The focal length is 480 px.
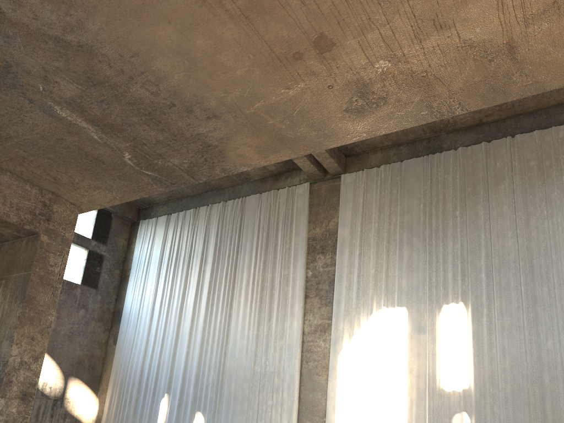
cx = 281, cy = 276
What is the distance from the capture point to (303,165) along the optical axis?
14.5 m

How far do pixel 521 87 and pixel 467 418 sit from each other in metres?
8.52

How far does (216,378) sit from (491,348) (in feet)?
25.6

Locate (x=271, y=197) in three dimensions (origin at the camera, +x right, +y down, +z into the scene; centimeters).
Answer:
(-33, -260, 1582)

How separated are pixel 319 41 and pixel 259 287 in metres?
11.6

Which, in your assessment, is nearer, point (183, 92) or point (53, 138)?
point (183, 92)

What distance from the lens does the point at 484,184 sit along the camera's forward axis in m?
12.1

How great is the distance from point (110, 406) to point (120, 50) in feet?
49.7

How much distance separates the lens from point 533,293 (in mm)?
10727

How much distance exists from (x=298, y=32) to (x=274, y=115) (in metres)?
1.00

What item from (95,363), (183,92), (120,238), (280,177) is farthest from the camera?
(120,238)

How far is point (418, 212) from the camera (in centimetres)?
1282

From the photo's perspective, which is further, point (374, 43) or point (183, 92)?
point (183, 92)

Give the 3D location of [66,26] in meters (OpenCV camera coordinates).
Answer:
(-1.62, -1.88, 3.63)

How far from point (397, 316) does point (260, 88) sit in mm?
9071

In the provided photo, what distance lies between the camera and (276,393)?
43.9ft

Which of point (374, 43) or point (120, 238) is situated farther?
point (120, 238)

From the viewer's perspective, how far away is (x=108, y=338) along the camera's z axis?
1820 centimetres

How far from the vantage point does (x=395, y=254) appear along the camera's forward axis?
12825mm

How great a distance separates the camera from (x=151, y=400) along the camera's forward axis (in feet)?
51.8

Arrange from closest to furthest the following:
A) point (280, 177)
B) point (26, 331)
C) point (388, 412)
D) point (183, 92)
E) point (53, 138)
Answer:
point (183, 92) → point (53, 138) → point (26, 331) → point (388, 412) → point (280, 177)

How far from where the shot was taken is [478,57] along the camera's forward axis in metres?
3.57

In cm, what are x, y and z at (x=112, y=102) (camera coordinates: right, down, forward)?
(-155, -160, 444)
